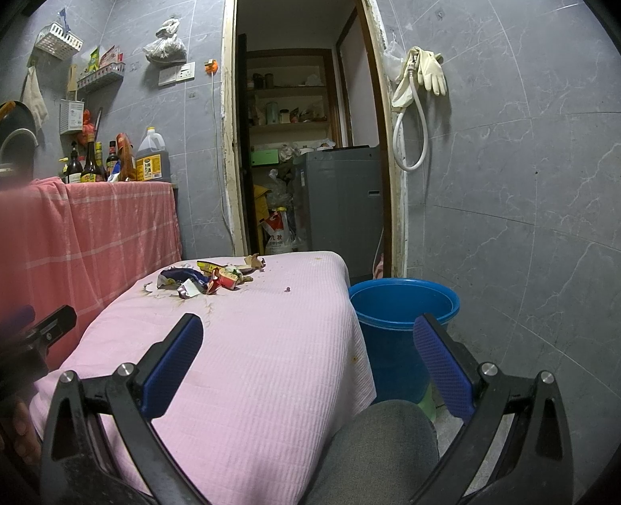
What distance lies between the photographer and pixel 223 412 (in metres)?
0.169

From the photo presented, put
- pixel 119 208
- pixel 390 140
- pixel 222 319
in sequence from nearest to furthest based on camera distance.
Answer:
pixel 222 319 < pixel 119 208 < pixel 390 140

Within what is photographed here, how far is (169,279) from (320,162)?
1.080m

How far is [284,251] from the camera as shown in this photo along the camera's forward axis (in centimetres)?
194.5

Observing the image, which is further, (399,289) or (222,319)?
(399,289)

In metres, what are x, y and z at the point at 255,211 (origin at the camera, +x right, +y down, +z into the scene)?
(-0.417, -0.313, 1.810)

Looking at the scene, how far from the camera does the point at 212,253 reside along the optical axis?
96.2 centimetres

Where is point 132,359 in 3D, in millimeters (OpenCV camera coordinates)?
(-216, 134, 221)

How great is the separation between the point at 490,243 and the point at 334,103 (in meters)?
1.942

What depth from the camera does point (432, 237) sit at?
1011 millimetres

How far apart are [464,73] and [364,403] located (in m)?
1.001

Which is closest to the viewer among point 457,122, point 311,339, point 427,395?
point 311,339

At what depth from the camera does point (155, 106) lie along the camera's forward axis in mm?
756

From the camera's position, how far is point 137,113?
0.746 m

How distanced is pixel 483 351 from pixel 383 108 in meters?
1.117

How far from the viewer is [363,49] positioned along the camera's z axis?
1290mm

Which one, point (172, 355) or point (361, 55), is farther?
point (361, 55)

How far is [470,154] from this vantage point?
2.218ft

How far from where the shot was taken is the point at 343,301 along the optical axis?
0.346m

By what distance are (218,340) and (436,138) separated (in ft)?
3.393

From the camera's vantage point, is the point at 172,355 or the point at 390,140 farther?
the point at 390,140

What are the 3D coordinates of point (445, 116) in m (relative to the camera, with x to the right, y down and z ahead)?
(0.533, -0.528, 0.746)

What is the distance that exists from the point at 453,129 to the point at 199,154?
3.266 ft
